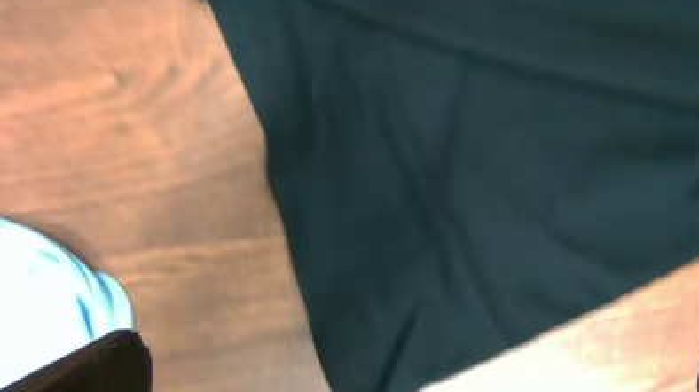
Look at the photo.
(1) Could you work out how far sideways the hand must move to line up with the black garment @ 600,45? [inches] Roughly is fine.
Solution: I'd say 5in to the right.
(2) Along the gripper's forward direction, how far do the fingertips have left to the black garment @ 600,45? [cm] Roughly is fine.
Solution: 32cm along the approach axis.
